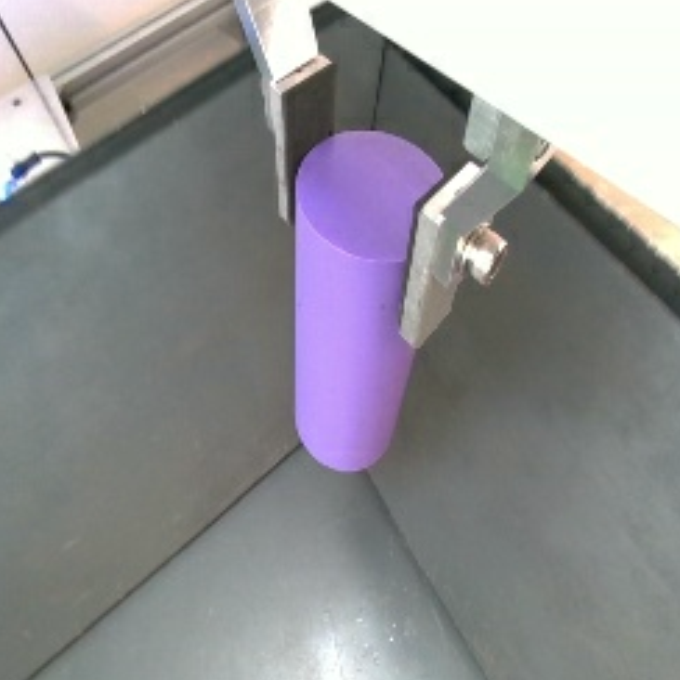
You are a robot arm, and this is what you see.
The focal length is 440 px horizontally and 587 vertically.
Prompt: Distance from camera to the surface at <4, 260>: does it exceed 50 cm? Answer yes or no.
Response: no

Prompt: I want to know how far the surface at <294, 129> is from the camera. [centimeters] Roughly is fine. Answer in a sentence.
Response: The distance from the camera to the surface at <294, 129> is 14 cm.

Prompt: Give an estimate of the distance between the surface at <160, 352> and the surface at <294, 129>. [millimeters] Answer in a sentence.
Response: The surface at <160, 352> and the surface at <294, 129> sit about 213 mm from each other.

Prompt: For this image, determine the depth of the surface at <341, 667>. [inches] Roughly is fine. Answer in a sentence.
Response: From the viewpoint of this photo, the surface at <341, 667> is 12 in away.

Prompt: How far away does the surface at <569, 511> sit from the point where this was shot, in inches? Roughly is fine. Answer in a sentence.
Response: The surface at <569, 511> sits 10 in from the camera.

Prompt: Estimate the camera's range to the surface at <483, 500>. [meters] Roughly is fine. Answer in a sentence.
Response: Measured from the camera, the surface at <483, 500> is 0.29 m away.

